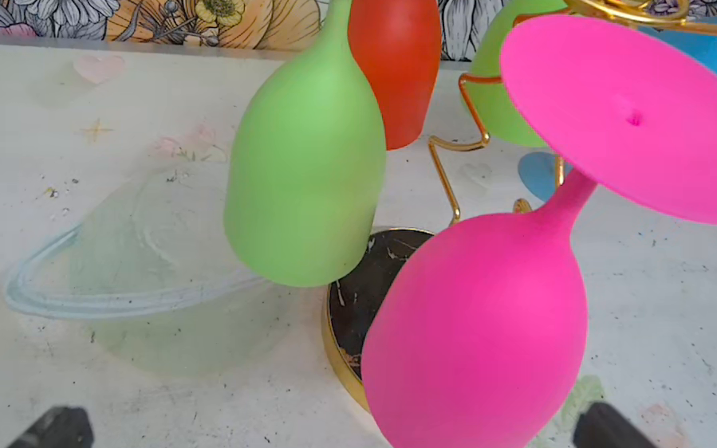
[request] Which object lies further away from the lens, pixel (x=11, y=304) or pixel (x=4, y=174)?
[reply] pixel (x=4, y=174)
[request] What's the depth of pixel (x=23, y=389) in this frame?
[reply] 14.3 inches
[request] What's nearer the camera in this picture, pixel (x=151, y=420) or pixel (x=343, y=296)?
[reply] pixel (x=151, y=420)
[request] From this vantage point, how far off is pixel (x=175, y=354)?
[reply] 15.6 inches
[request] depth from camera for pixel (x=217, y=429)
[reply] 14.8 inches
